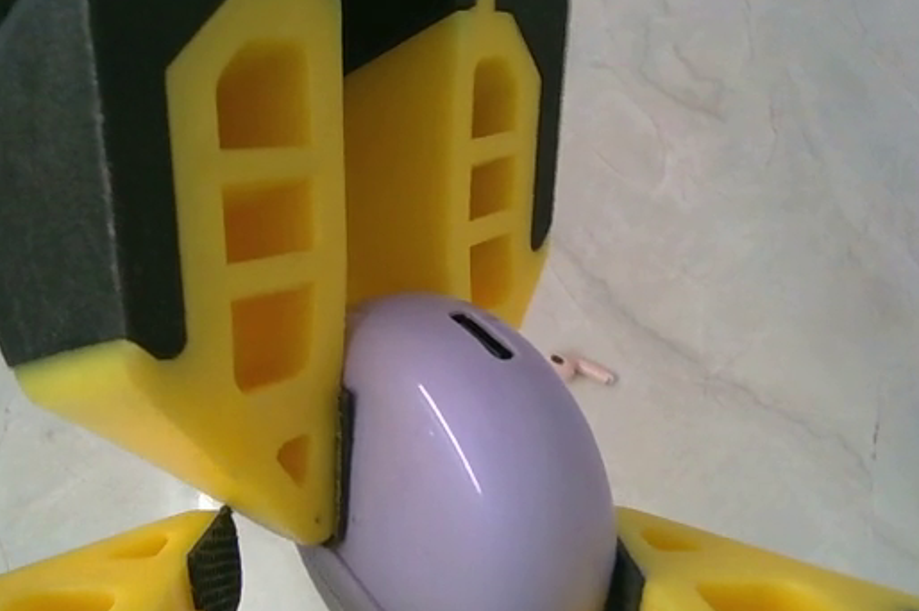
Query: State the lateral offset of the pink earbud @ (590,372) with respect to the gripper tips. Report lengths in cm. A rough figure will do.
Result: Right by 9 centimeters
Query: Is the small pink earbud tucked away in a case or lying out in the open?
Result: Lying out in the open
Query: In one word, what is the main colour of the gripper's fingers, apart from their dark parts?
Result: Yellow
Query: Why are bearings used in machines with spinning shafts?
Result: They reduce friction and support the shaft so that it turns smoothly.
Query: How much further along its pointing direction must the tool tip go to reach the level of the pink earbud @ (590,372) (cm)? A rough figure will do.
Result: Around 21 centimeters
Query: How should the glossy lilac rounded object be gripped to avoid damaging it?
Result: Hold it gently but securely by its sides, so its smooth surface doesn't slip or get scratched.
